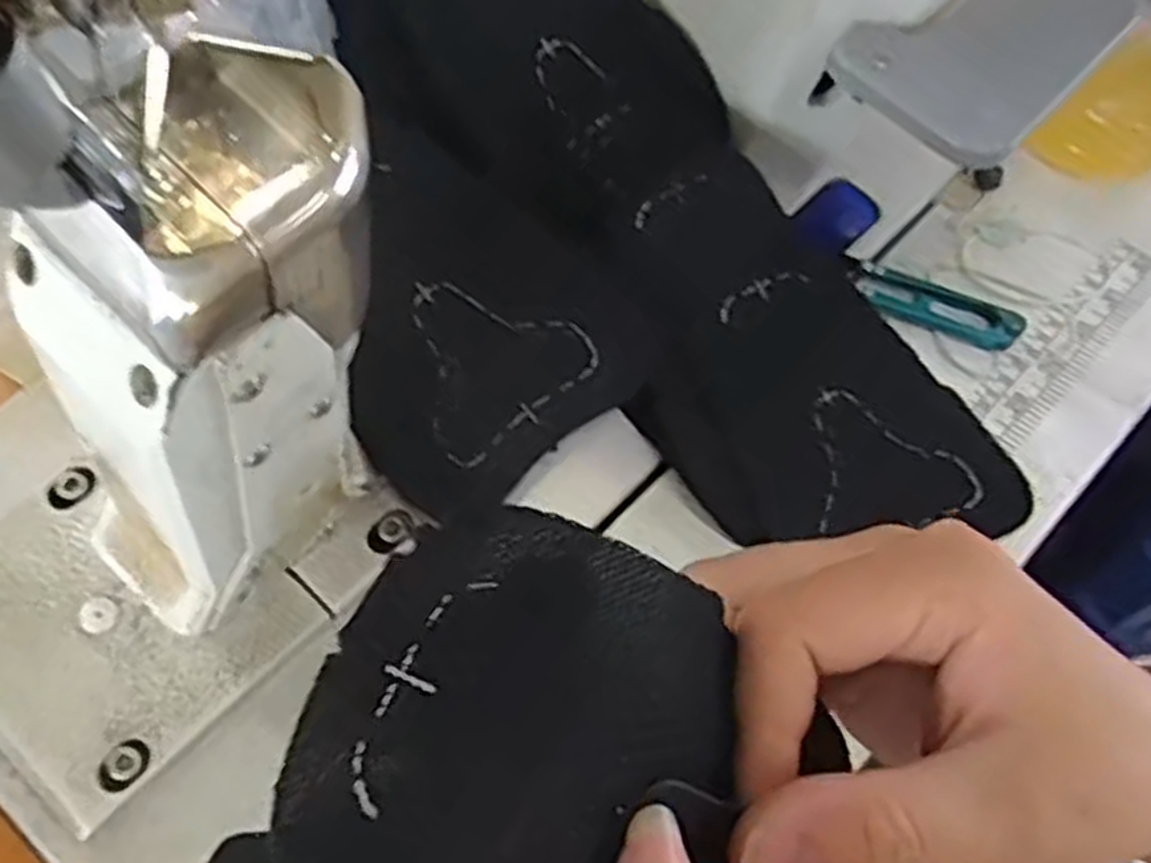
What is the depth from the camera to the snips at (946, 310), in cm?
40.1
